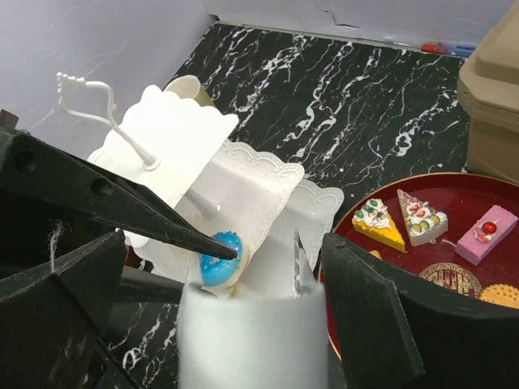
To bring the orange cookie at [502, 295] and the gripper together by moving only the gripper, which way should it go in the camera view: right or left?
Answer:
right
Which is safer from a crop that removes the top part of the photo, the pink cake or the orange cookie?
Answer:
the orange cookie
